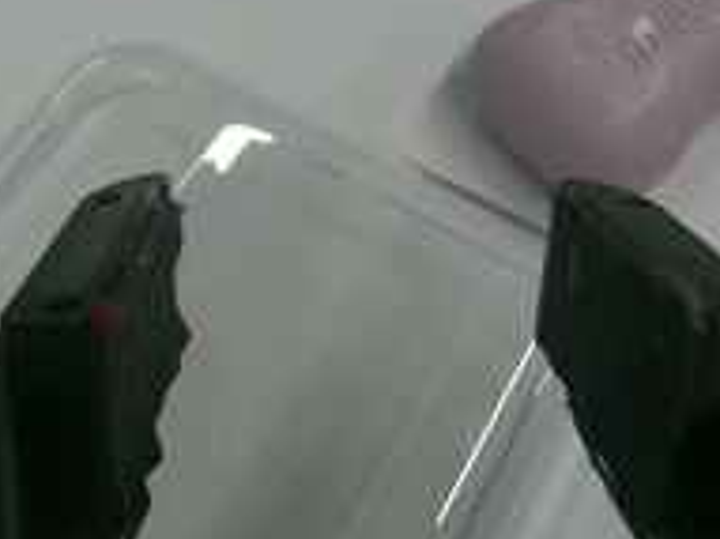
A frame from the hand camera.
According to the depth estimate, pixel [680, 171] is 7.7in from the camera.
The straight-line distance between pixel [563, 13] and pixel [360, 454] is 4.0in.
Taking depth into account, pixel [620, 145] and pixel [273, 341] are 3.3in apart.
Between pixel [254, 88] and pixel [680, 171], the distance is 4.1in.
